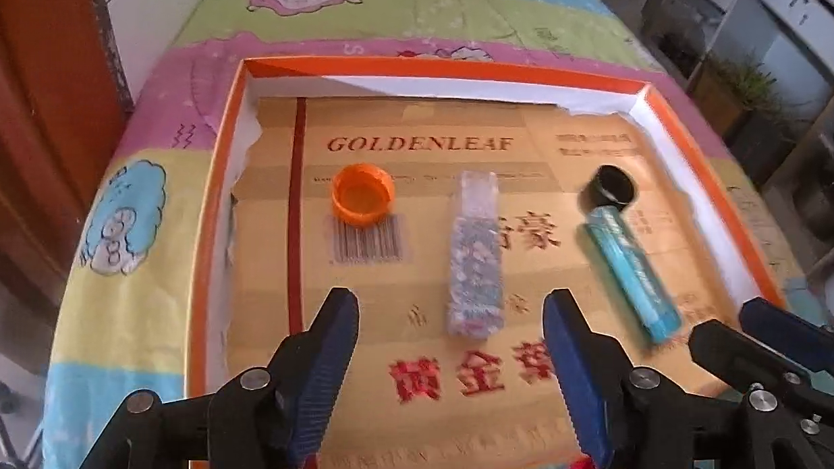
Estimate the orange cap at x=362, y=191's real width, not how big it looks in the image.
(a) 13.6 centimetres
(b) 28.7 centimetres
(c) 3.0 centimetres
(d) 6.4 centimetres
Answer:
(c) 3.0 centimetres
